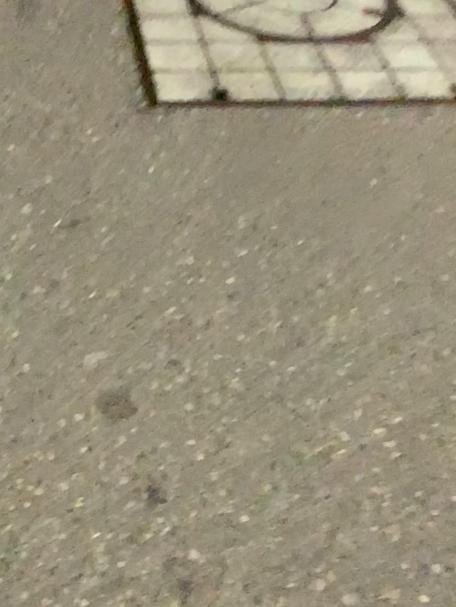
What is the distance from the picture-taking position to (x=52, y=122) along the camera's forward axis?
2.60 m

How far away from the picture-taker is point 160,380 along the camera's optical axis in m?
1.92

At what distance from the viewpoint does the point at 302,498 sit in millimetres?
1751

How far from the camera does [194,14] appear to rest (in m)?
3.17

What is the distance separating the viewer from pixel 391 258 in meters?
2.32

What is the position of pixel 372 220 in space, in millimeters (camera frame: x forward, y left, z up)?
(2424, -346, 199)

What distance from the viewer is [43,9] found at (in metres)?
3.12

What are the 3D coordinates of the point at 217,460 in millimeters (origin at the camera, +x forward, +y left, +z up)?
(1790, 20, -279)

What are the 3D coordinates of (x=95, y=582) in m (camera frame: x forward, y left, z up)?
(1.57, 0.21, -0.44)

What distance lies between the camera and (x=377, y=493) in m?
1.78

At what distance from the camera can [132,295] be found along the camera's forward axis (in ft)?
6.91

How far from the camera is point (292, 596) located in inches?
62.8
